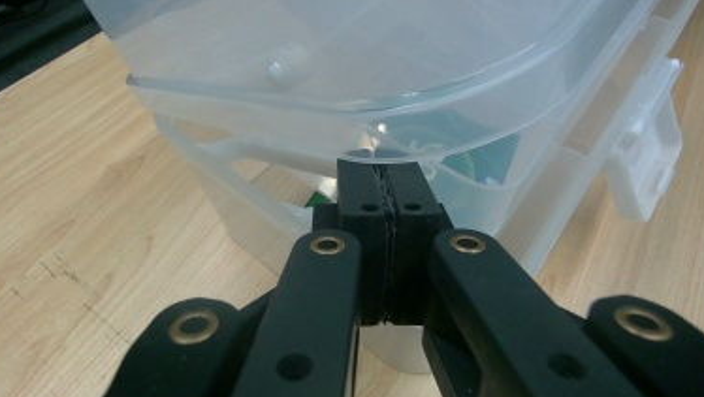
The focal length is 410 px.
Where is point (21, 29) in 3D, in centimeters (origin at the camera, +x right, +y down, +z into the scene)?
(-136.8, -70.2, 164.3)

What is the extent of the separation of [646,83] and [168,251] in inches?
11.44

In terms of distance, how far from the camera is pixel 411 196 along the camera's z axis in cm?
9.1

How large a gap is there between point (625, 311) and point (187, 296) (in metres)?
0.234

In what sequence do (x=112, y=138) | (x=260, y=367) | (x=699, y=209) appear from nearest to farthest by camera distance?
(x=260, y=367)
(x=699, y=209)
(x=112, y=138)

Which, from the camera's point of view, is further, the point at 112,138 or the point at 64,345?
the point at 112,138

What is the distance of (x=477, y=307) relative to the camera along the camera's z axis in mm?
61

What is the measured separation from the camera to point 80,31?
5.316ft

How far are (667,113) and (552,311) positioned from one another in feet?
0.694

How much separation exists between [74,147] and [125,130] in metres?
0.040

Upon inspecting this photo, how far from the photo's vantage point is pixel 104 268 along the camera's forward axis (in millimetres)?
256

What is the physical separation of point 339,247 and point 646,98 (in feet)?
0.664

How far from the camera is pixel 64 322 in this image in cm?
23.6

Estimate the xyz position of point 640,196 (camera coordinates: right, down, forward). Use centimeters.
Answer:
(14.8, -0.1, 21.1)

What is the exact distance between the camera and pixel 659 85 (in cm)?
20.9

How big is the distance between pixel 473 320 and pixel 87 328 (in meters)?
0.250

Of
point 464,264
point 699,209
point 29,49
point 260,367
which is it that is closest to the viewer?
point 260,367

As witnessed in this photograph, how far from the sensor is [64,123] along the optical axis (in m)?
0.336

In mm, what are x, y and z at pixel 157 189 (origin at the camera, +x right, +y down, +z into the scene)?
(-141, -7, 293)

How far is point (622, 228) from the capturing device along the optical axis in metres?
0.265

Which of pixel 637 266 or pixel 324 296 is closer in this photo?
pixel 324 296

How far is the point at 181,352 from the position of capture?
5.5 cm
